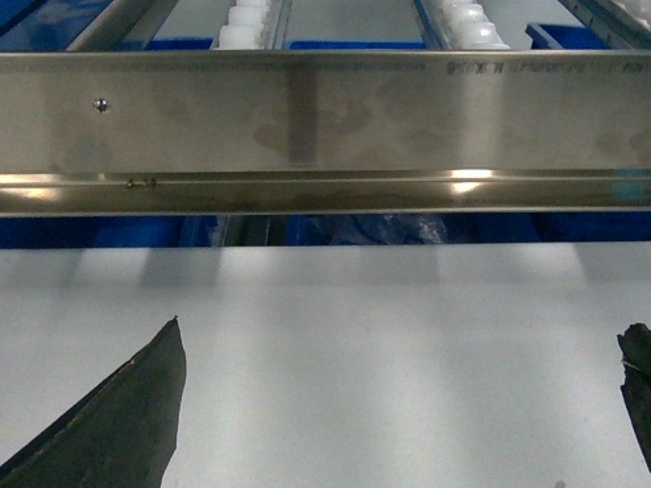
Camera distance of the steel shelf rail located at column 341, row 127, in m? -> The steel shelf rail located at column 341, row 127 sits about 0.264 meters away.
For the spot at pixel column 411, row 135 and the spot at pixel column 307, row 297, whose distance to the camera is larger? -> That would be the spot at pixel column 307, row 297.
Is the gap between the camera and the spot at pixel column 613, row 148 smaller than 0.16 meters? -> No.
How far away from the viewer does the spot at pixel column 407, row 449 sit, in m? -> Maybe 0.299 meters.
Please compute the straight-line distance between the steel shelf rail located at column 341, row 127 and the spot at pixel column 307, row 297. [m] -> Around 0.143 meters, point to point.
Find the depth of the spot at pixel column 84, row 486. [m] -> Approximately 0.076 meters.
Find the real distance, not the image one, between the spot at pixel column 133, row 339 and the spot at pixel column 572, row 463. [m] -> Roughly 0.273 meters.
